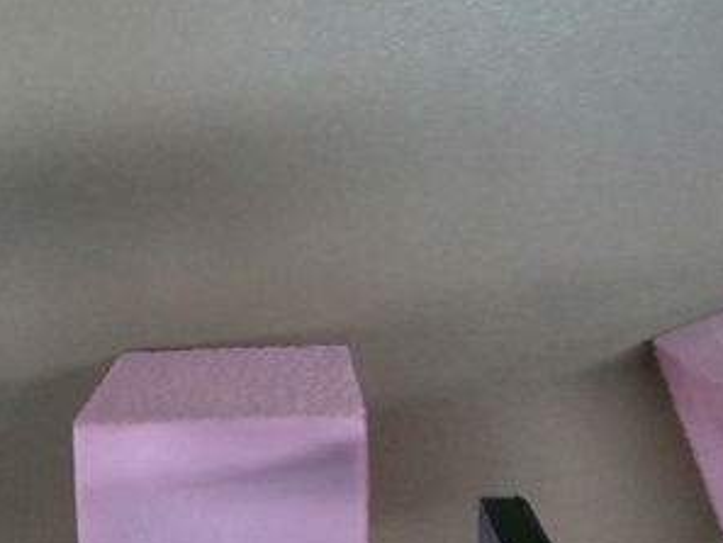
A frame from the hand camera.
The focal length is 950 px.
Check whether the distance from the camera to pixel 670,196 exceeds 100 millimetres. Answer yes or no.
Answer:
Yes
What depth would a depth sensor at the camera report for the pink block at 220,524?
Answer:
196 millimetres
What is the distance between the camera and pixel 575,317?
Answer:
253 millimetres
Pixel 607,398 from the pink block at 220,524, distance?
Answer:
113 millimetres
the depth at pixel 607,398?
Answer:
258 millimetres
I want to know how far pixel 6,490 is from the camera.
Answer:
254 millimetres
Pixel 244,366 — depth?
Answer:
233 millimetres
